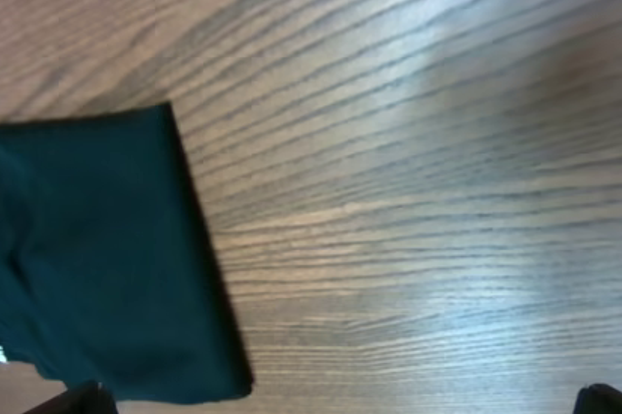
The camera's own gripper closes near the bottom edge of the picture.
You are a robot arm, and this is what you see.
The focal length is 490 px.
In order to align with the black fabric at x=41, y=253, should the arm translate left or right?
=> left
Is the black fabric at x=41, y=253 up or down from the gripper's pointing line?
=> down
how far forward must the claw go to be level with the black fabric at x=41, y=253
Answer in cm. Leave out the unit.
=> 23.2
